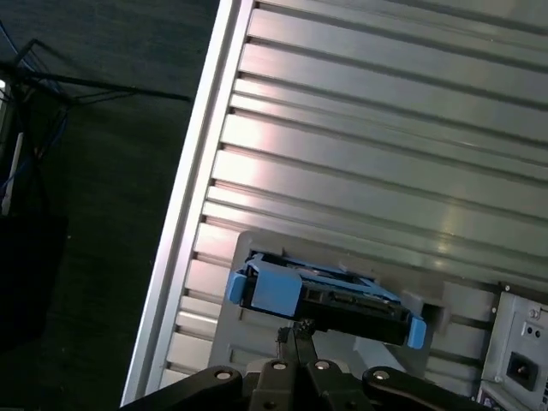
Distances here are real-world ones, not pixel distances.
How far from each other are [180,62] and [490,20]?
1.07 meters

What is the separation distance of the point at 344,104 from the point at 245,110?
0.11m

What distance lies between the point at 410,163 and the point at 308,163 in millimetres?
107

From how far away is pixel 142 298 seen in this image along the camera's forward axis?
1.15 m

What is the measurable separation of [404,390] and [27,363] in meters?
1.44

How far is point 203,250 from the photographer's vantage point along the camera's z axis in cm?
35.8

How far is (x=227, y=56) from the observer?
366mm

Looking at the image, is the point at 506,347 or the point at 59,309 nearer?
the point at 506,347

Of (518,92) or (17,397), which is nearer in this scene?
(518,92)

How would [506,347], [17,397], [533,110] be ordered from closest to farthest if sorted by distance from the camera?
[506,347], [533,110], [17,397]

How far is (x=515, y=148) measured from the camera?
353mm

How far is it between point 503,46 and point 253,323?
0.39 metres

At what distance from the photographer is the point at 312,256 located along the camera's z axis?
35.0 centimetres

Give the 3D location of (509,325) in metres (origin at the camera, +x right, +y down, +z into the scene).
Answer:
(0.236, 0.115, 0.334)

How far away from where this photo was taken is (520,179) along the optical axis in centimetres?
35.3

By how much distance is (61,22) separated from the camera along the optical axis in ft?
4.04

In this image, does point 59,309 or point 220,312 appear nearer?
point 220,312

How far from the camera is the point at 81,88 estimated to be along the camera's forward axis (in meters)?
1.16

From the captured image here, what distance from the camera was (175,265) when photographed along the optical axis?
0.36 meters

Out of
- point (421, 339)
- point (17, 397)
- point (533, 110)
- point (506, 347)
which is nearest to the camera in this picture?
point (421, 339)

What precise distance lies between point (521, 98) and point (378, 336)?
1.040 feet

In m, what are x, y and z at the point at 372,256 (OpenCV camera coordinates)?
(0.104, 0.048, 0.354)

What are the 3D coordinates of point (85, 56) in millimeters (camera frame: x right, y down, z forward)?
(-685, -560, 1226)
